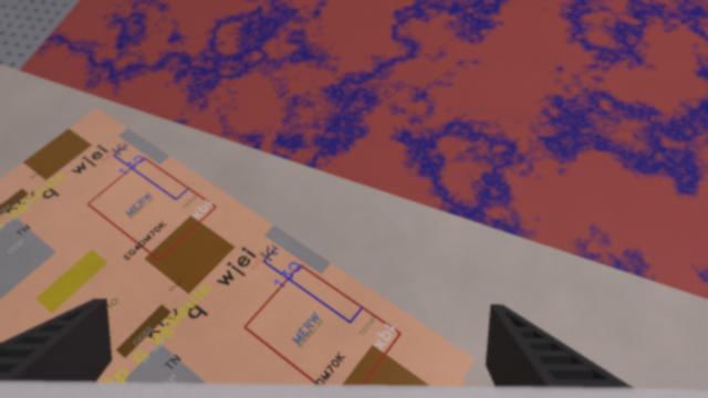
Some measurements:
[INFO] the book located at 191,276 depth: 24.4 cm.
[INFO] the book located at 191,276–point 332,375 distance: 7.8 cm.
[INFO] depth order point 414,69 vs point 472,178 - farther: Point 414,69.
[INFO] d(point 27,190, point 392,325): 19.8 cm.
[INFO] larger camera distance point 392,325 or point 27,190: Point 27,190.
